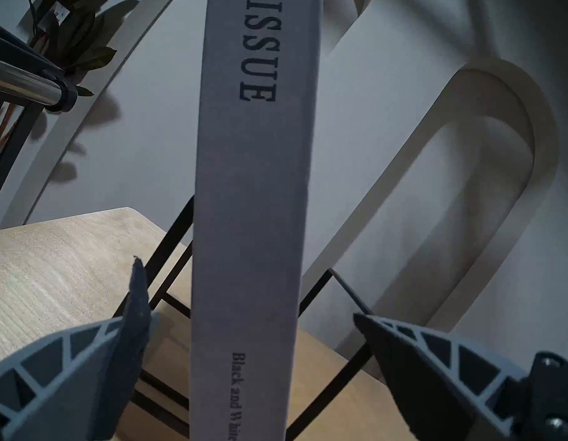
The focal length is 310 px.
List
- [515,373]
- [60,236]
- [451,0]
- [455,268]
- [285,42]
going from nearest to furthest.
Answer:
1. [515,373]
2. [285,42]
3. [60,236]
4. [451,0]
5. [455,268]

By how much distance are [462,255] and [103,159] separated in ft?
6.418

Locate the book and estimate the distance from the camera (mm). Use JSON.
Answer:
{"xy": [255, 199], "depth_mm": 97}

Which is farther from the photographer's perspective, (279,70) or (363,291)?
(363,291)

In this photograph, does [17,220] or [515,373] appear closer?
[515,373]

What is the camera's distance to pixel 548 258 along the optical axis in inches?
58.75

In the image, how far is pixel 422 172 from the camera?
1.577 m

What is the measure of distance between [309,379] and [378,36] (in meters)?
1.411

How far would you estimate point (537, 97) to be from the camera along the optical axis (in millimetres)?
1447

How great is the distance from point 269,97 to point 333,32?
163.2 centimetres

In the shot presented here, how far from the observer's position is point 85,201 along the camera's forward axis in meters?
1.433

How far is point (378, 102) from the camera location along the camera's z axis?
4.335 ft

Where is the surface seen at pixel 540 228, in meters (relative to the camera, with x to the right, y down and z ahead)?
(1.340, 0.033, 1.467)

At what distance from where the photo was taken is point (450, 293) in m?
1.663

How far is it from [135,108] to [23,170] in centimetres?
60.0

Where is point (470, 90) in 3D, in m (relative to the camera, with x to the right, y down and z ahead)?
(1.001, -0.692, 1.557)

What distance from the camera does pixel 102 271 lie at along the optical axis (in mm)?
278

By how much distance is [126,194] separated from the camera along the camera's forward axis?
1.446 metres
